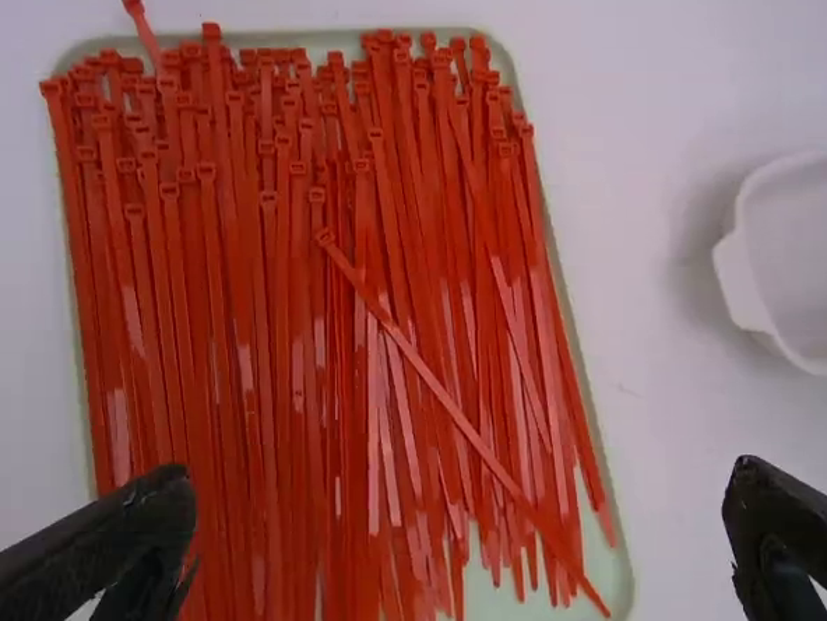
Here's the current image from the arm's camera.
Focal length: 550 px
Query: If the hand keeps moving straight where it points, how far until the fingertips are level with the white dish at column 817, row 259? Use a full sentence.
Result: The remaining forward travel before the fingers are even with the white dish at column 817, row 259 is 0.294 meters.
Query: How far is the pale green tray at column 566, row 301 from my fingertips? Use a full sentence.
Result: The Euclidean distance from the gripper fingertips to the pale green tray at column 566, row 301 is 0.255 meters.
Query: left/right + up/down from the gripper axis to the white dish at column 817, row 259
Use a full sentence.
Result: To center the white dish at column 817, row 259 on the tool axis, the gripper moves 0.261 meters right and 0.081 meters down.
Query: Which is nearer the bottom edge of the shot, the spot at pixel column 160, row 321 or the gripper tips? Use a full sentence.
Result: The gripper tips are nearer the bottom of the shot than the spot at pixel column 160, row 321.
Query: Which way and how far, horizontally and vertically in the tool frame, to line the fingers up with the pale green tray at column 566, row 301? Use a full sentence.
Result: In gripper coordinates, pointing the fingers straight at the pale green tray at column 566, row 301 calls for a shift of 0.066 meters right and 0.083 meters down.
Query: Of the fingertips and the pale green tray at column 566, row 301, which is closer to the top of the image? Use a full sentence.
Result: The pale green tray at column 566, row 301 is nearer the top of the image than the fingertips.
